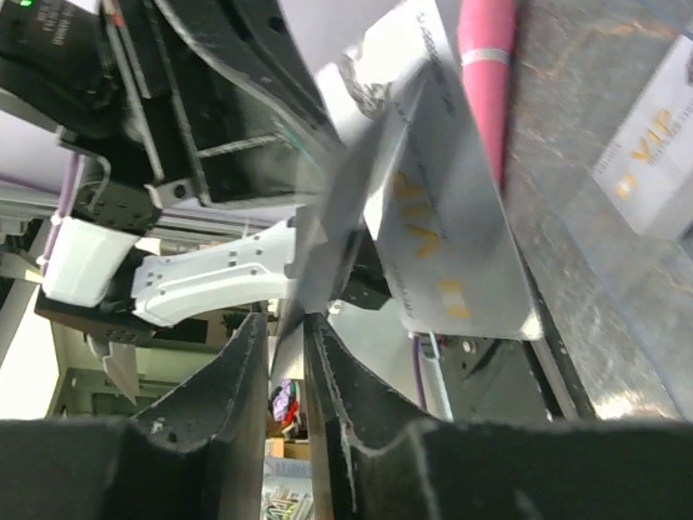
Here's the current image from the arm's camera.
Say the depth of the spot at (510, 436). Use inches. 1.4 inches.
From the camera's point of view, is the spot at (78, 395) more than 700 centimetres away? No.
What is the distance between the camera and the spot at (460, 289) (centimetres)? 15.3 centimetres.
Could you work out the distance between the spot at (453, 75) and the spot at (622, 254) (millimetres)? 235 millimetres.
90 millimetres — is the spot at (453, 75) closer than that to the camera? No.
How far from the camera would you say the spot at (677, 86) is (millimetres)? 264 millimetres.
